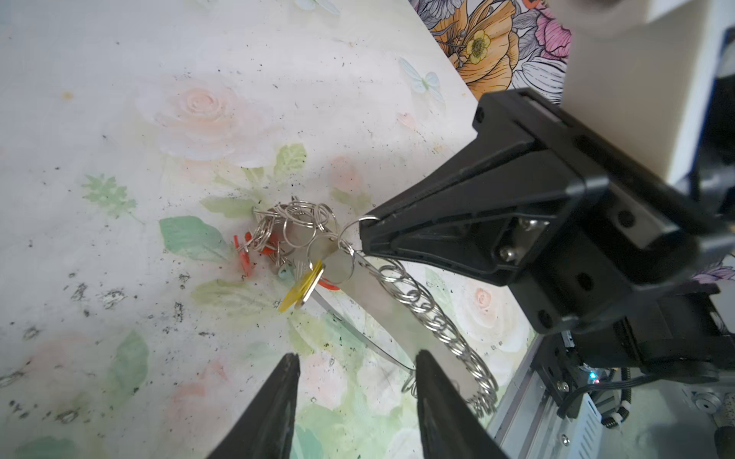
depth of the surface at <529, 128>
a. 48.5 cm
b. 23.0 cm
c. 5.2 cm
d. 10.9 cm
d
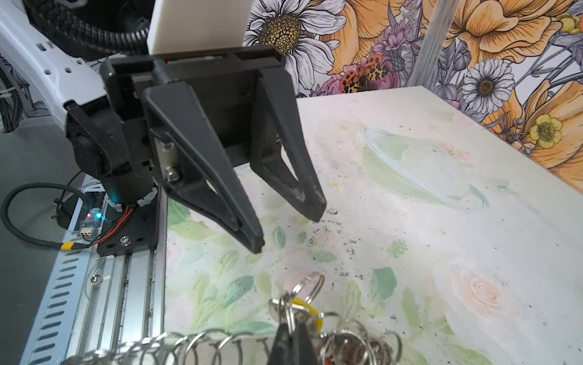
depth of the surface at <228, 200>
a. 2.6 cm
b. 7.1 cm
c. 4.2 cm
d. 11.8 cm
d
